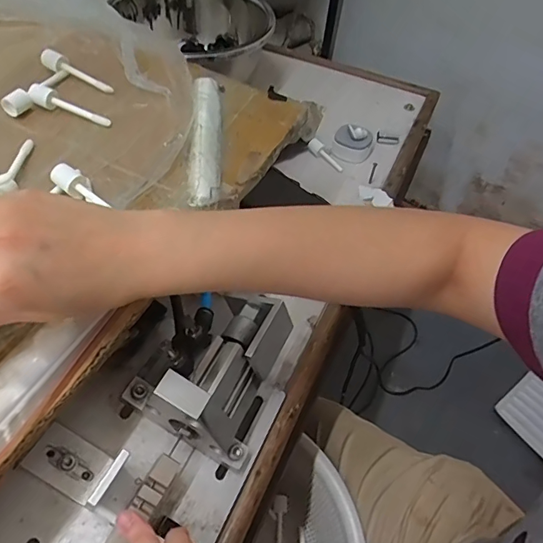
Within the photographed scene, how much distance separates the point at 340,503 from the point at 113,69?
55.0cm

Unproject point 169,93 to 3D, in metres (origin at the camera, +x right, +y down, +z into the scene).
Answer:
(-0.101, -0.175, 0.454)

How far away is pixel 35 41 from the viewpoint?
0.500 meters

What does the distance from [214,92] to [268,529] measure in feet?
1.792

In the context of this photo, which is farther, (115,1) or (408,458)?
(115,1)

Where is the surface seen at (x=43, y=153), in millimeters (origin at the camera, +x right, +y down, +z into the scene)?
(-207, -107, 418)

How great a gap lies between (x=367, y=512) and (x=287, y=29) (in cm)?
149.9

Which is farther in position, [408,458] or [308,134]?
[408,458]

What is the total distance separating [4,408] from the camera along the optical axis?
257 mm

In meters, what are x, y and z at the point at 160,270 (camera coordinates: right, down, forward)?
(-0.063, -0.001, 0.261)

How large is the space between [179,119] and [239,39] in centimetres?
42.6

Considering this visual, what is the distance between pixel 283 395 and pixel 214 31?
0.687 meters

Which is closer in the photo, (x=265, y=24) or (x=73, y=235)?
(x=73, y=235)

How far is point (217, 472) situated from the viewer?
36.9 cm

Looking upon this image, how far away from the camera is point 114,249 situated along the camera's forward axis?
24.9 centimetres

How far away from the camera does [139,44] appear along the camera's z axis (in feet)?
1.489

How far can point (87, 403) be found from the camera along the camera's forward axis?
35.8 cm

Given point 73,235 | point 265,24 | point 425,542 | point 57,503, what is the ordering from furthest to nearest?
1. point 265,24
2. point 425,542
3. point 57,503
4. point 73,235

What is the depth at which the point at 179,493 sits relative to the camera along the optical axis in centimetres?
35.3

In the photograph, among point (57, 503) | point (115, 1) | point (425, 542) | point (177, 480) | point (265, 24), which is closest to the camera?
point (57, 503)

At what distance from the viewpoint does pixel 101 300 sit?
25.2 cm

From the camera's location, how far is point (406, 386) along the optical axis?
1.299 m

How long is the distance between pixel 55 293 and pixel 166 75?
299 millimetres
